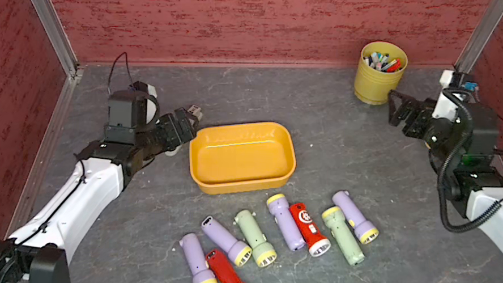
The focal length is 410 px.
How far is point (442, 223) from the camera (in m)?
0.610
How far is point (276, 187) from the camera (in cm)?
96.6
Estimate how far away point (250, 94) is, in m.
1.171
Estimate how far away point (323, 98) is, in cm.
116.2
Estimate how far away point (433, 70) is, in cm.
123.1
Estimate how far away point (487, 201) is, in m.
0.583
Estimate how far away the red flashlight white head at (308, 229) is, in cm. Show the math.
True size ≈ 12.6 cm
Edge pixels: (290, 204), (325, 254)
Apparent size = sqrt((325 - 290)^2 + (254 - 204)^2) = 61 px
Depth = focal length * true size / apparent size = 410 * 12.6 / 61 = 84.7 cm
